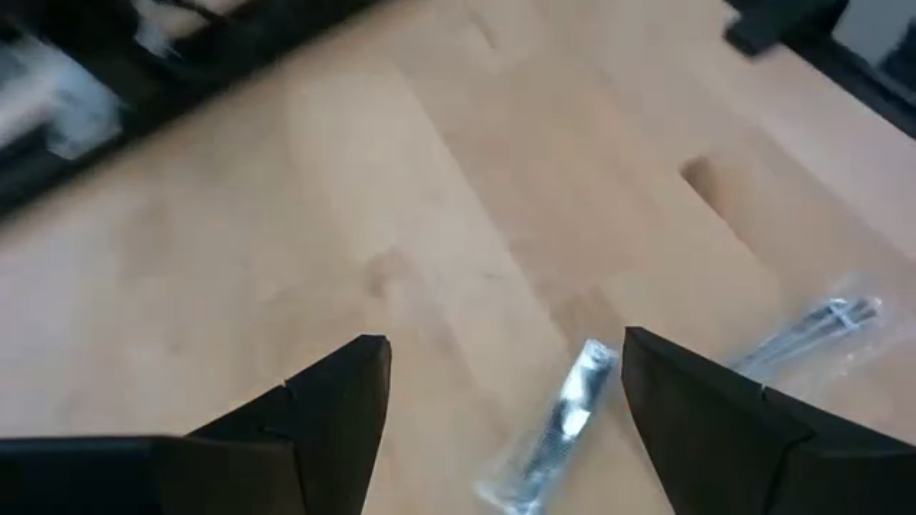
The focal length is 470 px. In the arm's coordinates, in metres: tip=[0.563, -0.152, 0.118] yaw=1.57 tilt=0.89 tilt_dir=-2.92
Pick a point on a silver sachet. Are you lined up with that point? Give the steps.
Silver sachet: at (556, 427)
Going straight down, the gripper lands at: (553, 424)
Offset right in the picture ~ 0.000 m
Offset up in the picture ~ -0.001 m
Picture right, in the arm's axes = (cos(yaw), sin(yaw)) = (cos(1.57), sin(1.57)) = (0.001, 1.000)
Picture up, in the arm's axes = (-sin(yaw), cos(yaw)) = (-1.000, 0.001)
Move = offset right * picture right + offset up * picture up = 0.000 * (0.001, 1.000) + (-0.001) * (-1.000, 0.001) = (0.001, 0.000) m
Target = tip + move = (0.563, -0.152) + (0.001, 0.000) = (0.564, -0.152) m
Length of the move = sqrt(0.001**2 + 0.000**2) = 0.001 m
Lined up (within 0.02 m)? 0.001 < 0.02, so yes
